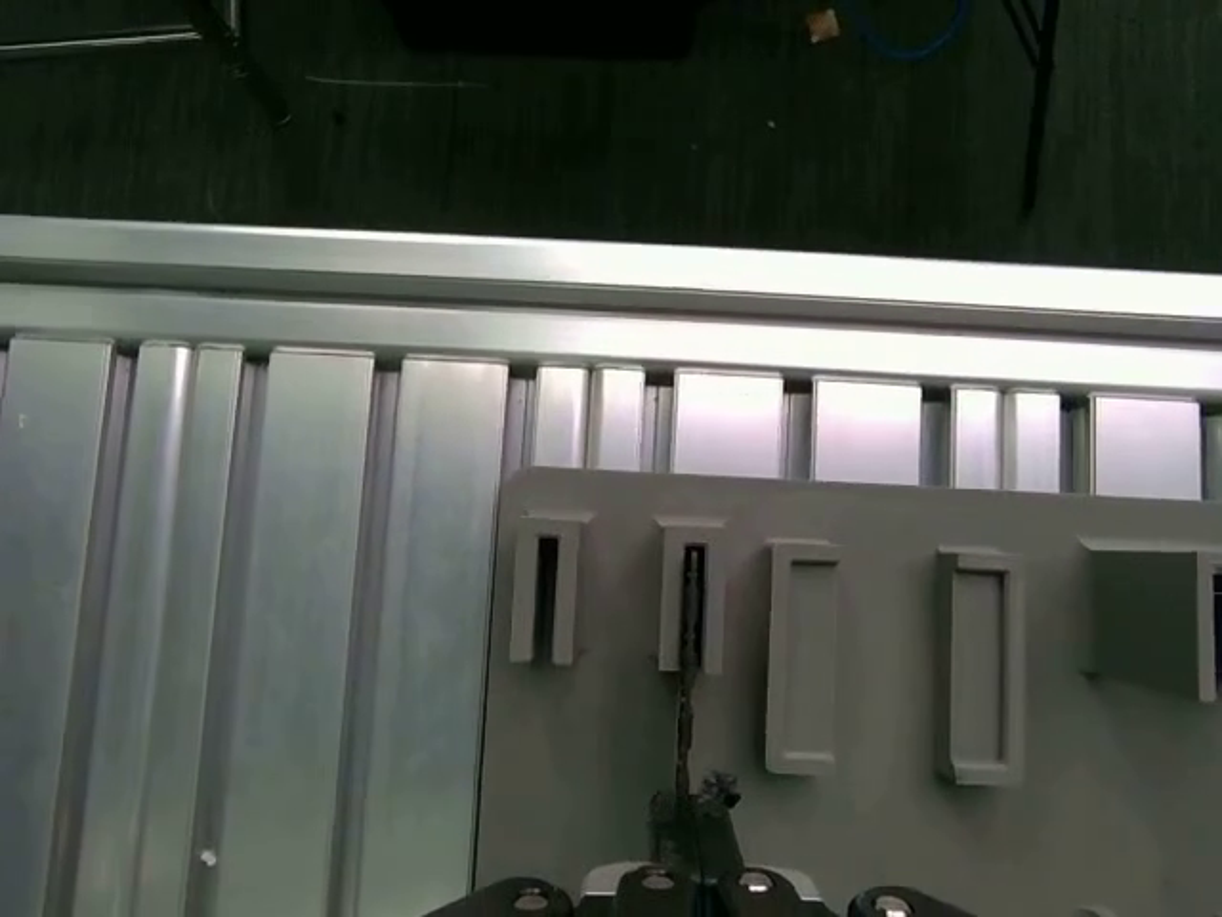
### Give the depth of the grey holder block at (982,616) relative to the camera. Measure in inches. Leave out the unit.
8

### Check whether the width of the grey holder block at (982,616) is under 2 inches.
Yes.

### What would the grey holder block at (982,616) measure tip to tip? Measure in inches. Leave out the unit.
2

